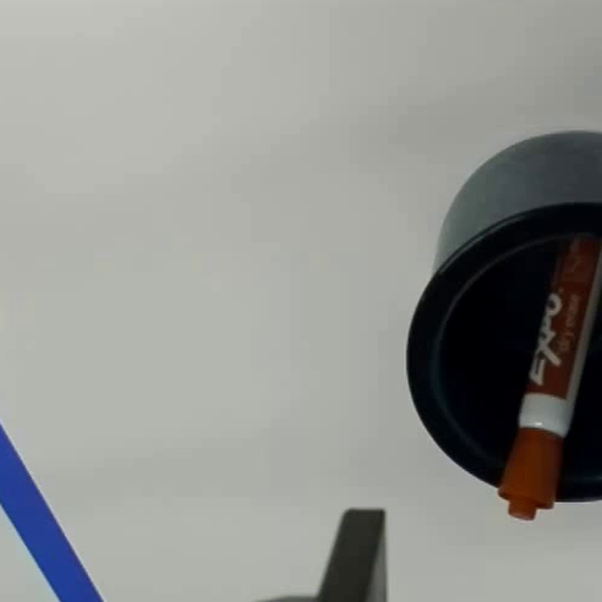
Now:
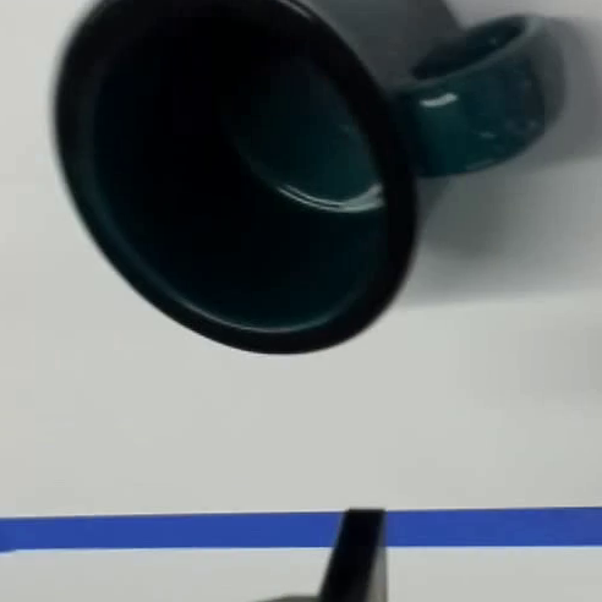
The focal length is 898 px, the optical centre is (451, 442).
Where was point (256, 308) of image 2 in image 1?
[565, 470]
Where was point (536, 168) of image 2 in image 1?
out of view
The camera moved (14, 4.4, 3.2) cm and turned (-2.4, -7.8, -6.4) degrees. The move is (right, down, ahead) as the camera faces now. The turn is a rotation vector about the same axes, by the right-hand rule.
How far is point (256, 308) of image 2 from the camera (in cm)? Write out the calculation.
In image 1: (565, 470)
Lens distortion: small
With the camera's turn undone = (565, 470) rotated by (2.4, 7.8, 6.4) degrees = (690, 452)
Disparity in x = 690 - 256 = 434 px
Pixels from centre = 690 - 451 = 239 px
Depth = (focal length · move right - pixels from centre · move ahead) / disparity = (898 · 14 - 239 · 3.2) / 434 = (12572 - 764.8) / 434 = 11807.2 / 434 = 27.2 cm
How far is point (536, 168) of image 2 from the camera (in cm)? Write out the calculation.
In image 1: out of view, so can't triangulate
Depth by eye ≈ 31.5 cm
